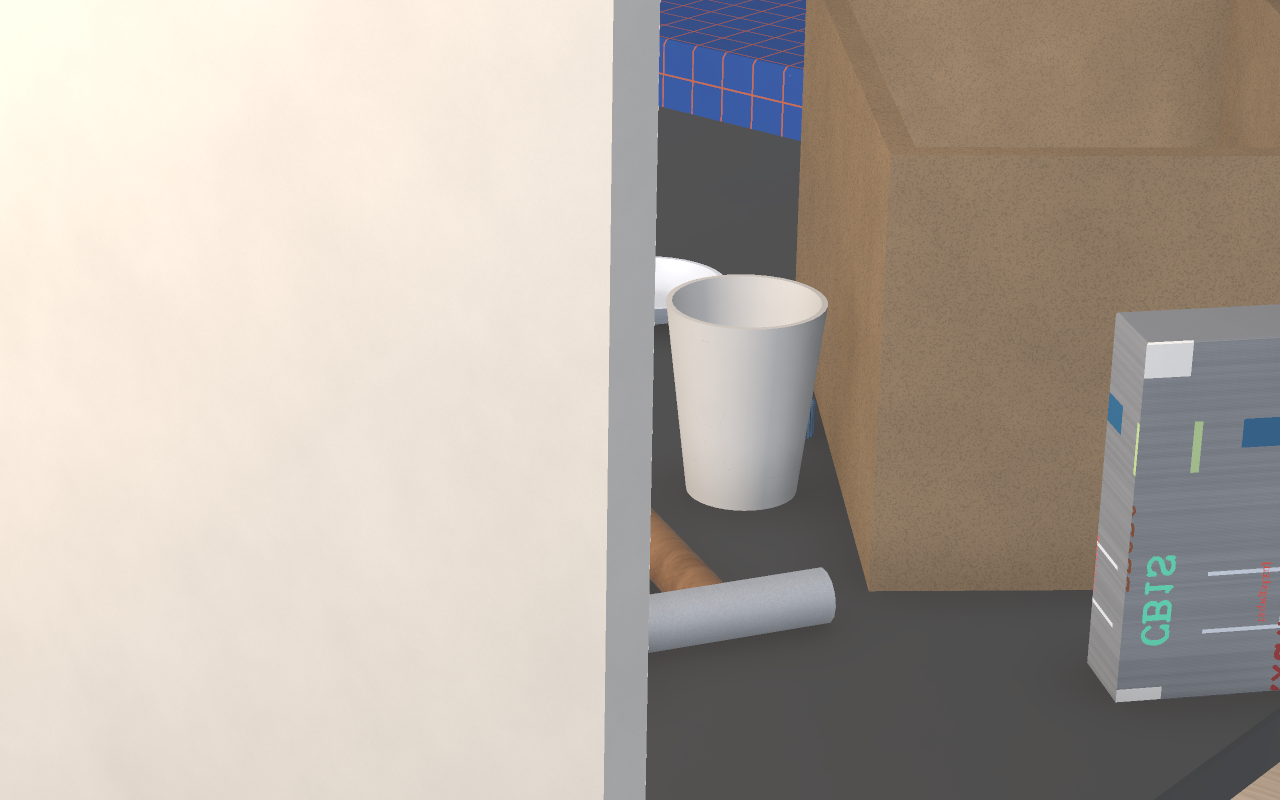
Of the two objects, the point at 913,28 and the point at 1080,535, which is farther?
the point at 913,28

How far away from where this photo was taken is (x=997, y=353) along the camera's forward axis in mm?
1340

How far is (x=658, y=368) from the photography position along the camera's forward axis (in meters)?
1.66

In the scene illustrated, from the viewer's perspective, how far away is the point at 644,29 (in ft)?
2.58

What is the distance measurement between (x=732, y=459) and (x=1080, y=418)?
0.19 m

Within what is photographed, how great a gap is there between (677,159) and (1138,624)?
84.0 centimetres

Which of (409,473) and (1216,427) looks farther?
(1216,427)

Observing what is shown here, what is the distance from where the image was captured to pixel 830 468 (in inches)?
59.95

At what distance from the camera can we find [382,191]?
0.85 m

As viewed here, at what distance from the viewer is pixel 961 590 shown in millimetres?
1386

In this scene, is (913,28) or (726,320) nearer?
(726,320)

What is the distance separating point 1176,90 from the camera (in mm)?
1679

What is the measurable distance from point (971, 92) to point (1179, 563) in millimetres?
488

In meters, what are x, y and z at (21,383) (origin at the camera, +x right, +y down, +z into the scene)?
(-0.217, -0.006, 1.002)

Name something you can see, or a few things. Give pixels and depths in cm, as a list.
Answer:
- cup [744, 384]: 143.4 cm

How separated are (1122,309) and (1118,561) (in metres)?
0.13

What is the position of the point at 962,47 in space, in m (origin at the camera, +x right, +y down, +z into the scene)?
(0.188, -0.205, 1.663)

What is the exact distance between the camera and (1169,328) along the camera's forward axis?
1.23 meters
